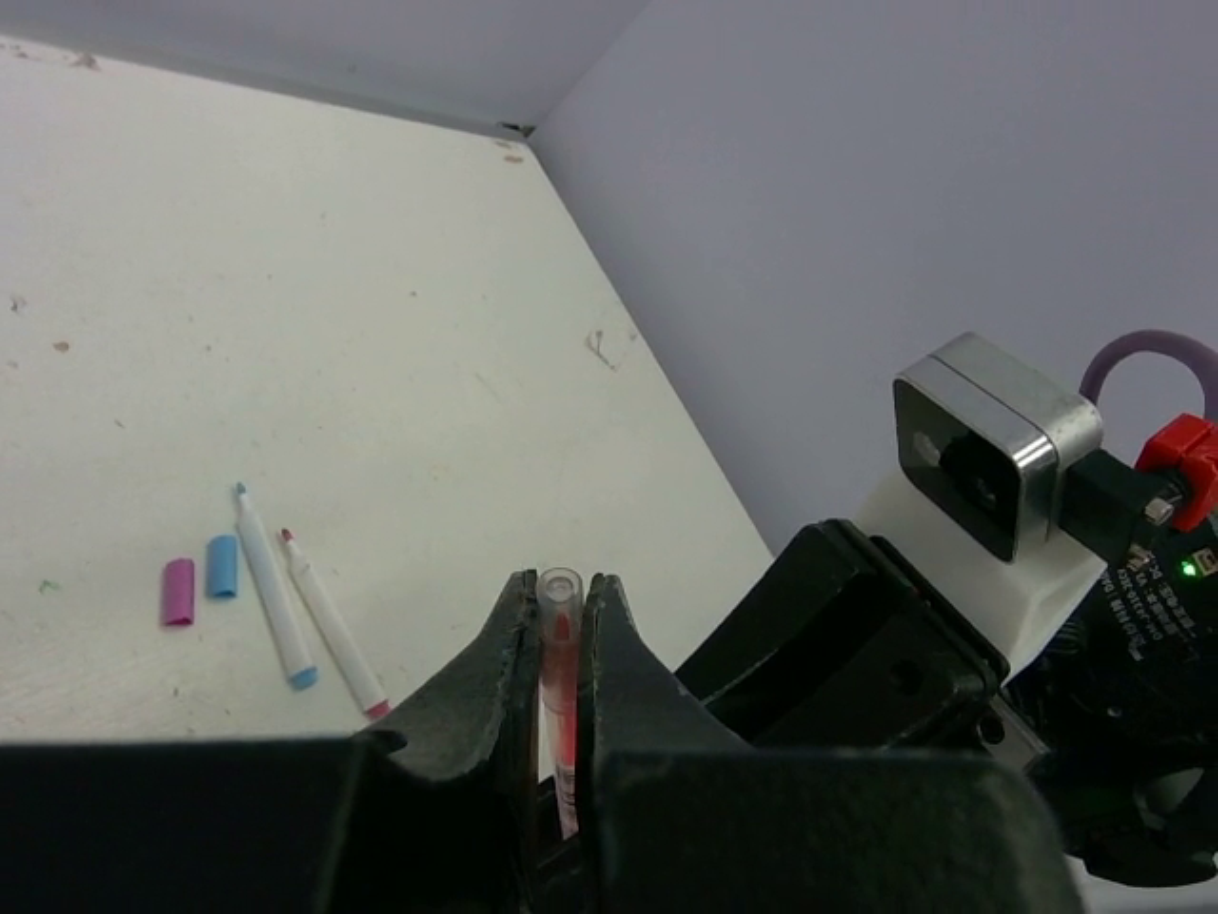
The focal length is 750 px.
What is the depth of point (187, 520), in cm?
36.9
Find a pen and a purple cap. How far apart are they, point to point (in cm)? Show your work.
Pen: pixel (269, 579), depth ≈ 37.5 cm
Purple cap: pixel (179, 572), depth ≈ 34.8 cm
Difference across the image ≈ 3.1 cm
Depth difference = 37.5 − 34.8 = 2.7 cm
Distance = √(difference across the image² + depth difference²) = √(3.1² + 2.7²) = 4.1 cm
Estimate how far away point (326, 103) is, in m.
0.626
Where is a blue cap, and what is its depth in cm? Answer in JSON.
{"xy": [221, 551], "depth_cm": 36.7}
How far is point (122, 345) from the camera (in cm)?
38.7
